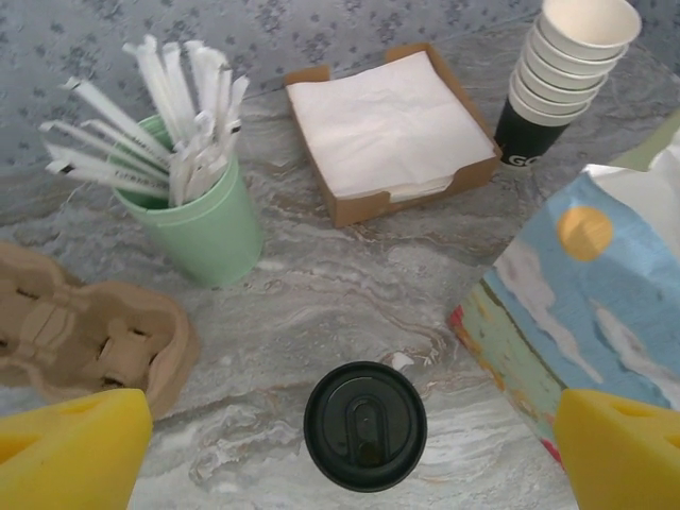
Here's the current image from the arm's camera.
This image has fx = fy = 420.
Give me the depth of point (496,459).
That's 38.9 cm.

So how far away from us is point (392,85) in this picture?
55.2 cm from the camera.

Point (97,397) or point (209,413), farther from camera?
Point (209,413).

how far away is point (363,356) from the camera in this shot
Close to 43.2 cm.

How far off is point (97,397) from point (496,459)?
Estimated: 39.7 cm.

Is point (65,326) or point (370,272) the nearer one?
Point (65,326) is nearer the lens.

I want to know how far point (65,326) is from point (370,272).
I'd say 29.3 cm.

